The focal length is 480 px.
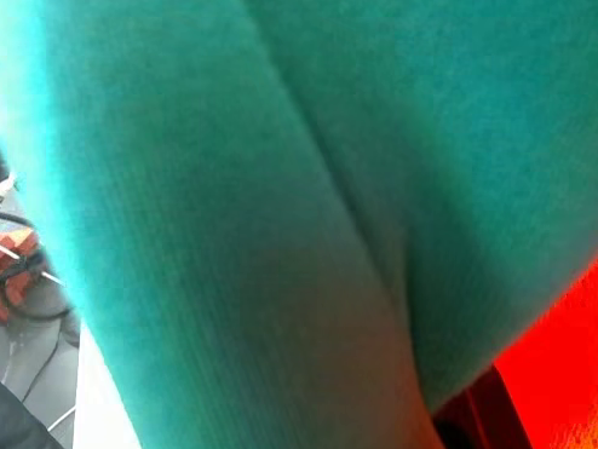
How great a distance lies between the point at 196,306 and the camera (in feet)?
0.172

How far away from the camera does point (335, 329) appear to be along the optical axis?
54 millimetres

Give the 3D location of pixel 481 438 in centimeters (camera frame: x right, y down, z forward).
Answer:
(2.4, 2.8, 6.2)

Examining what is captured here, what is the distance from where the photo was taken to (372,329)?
5.6cm

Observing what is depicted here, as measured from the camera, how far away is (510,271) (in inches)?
2.35

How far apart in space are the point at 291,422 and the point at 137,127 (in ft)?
0.121

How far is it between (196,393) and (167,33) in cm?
4.1

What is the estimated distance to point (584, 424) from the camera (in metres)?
0.129

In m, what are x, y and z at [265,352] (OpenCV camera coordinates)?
(-0.004, 0.014, 0.052)

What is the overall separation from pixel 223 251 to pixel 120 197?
13 mm

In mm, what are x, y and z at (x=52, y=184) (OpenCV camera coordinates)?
(-28, -5, 56)

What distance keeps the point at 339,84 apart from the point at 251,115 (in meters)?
0.012

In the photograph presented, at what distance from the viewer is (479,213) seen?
59 mm

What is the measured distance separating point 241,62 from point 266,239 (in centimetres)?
2.1

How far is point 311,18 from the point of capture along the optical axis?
5.7 cm

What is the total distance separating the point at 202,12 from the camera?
55 millimetres

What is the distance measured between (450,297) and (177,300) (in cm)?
3.4

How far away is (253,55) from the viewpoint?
56mm
